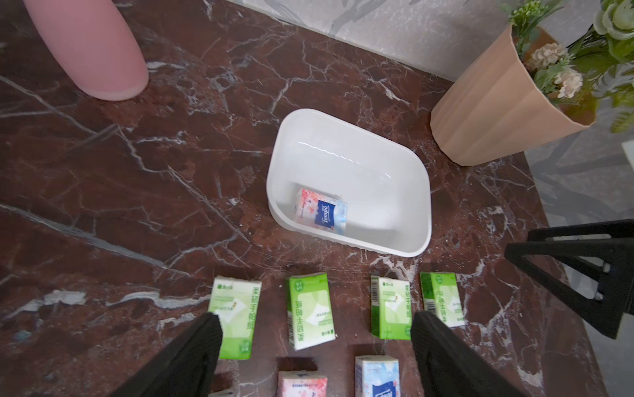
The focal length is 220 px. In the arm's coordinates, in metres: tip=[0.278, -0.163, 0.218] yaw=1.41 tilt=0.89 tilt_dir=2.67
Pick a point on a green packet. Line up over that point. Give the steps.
Green packet: pixel (234, 299)
Going straight down, the gripper lands at: (260, 302)
Error right in the picture: about -0.029 m
Error up in the picture: about 0.002 m
Picture right, in the arm's axes = (cos(yaw), sin(yaw)) = (cos(1.41), sin(1.41)) = (0.160, 0.987)
Picture up, in the arm's axes = (-sin(yaw), cos(yaw)) = (-0.987, 0.160)
Move = error right * picture right + error up * picture up = -0.029 * (0.160, 0.987) + 0.002 * (-0.987, 0.160) = (-0.007, -0.028) m
Target = tip + move = (0.278, -0.163) + (-0.007, -0.028) = (0.271, -0.191) m
Length of the move = sqrt((-0.007)^2 + (-0.028)^2) = 0.029 m
Lined up before moving (within 0.02 m)? 0.029 >= 0.02, so no
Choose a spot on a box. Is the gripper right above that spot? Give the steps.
Box: pixel (311, 327)
Going straight down, the gripper lands at: (260, 302)
Error right in the picture: about 0.062 m
Error up in the picture: about -0.027 m
Picture right, in the arm's axes = (cos(yaw), sin(yaw)) = (cos(1.41), sin(1.41)) = (0.160, 0.987)
Picture up, in the arm's axes = (-sin(yaw), cos(yaw)) = (-0.987, 0.160)
Move = error right * picture right + error up * picture up = 0.062 * (0.160, 0.987) + (-0.027) * (-0.987, 0.160) = (0.037, 0.057) m
Target = tip + move = (0.278, -0.163) + (0.037, 0.057) = (0.315, -0.106) m
Length of the move = sqrt(0.037^2 + 0.057^2) = 0.068 m
Lined up (within 0.02 m)? 0.068 >= 0.02, so no
